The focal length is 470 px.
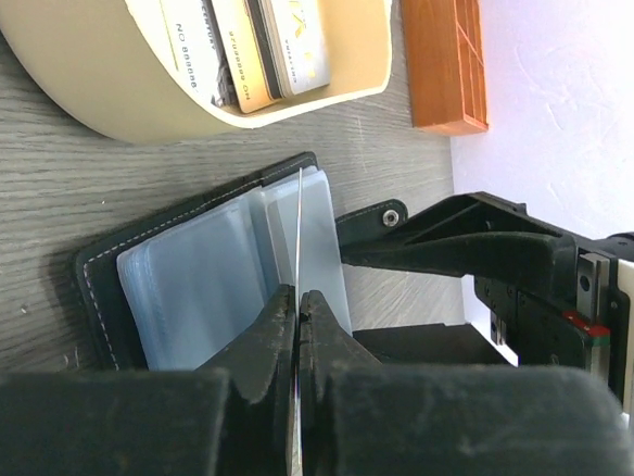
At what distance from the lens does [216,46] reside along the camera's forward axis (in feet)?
0.547

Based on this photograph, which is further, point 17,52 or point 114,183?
point 114,183

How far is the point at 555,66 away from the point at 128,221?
0.659 m

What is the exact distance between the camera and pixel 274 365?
0.085 meters

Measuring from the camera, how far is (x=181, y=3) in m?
0.151

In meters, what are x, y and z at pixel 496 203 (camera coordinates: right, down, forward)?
(0.084, -0.016, 0.223)

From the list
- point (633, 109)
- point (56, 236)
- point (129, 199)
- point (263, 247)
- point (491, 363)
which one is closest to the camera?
point (56, 236)

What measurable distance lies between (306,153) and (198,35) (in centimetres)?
9.1

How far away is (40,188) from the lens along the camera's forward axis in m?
0.110

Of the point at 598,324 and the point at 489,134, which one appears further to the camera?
the point at 489,134

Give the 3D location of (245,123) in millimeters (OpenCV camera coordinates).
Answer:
(-17, -28, 113)

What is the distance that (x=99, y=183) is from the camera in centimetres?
12.6

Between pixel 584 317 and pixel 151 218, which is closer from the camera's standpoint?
pixel 151 218

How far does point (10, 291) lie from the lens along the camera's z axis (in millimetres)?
102

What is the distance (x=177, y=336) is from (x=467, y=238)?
123mm

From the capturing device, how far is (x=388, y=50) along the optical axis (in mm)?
237

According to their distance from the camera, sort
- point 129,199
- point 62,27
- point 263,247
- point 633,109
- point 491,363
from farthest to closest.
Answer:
point 633,109
point 491,363
point 263,247
point 129,199
point 62,27

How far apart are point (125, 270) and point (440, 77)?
1.289 feet

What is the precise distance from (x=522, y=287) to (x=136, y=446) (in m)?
0.173

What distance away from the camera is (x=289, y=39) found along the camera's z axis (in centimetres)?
20.3

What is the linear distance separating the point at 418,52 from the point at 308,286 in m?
0.323

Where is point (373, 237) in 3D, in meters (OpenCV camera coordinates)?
(0.034, 0.000, 0.281)

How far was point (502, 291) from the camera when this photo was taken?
0.757 ft
